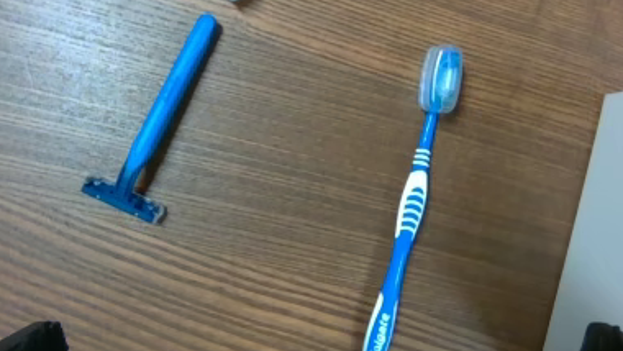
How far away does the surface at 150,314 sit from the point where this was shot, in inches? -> 11.5 in.
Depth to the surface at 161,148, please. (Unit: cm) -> 29.0 cm.
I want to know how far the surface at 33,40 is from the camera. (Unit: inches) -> 11.2 in.
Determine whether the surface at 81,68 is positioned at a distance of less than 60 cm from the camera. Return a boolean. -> True
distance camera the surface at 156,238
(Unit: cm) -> 29.1 cm.
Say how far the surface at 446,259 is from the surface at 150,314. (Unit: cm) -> 16.6 cm.
